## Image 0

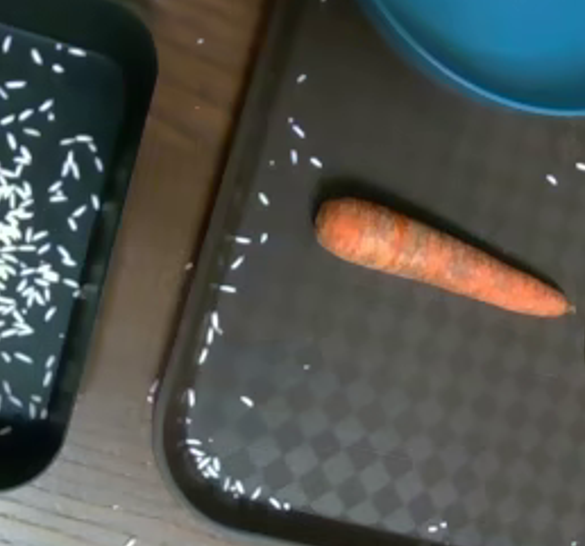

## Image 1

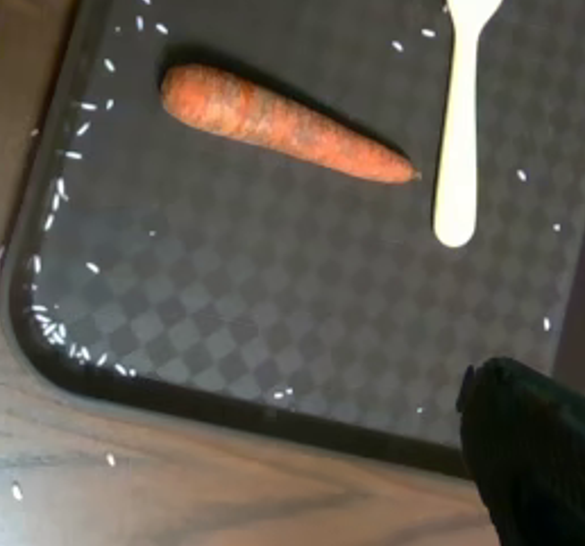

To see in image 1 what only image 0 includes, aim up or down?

up

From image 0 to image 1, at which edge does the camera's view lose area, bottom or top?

top

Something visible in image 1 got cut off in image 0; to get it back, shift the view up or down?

down

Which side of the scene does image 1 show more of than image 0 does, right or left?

right

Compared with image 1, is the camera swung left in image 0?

yes

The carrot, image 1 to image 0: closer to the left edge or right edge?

right edge

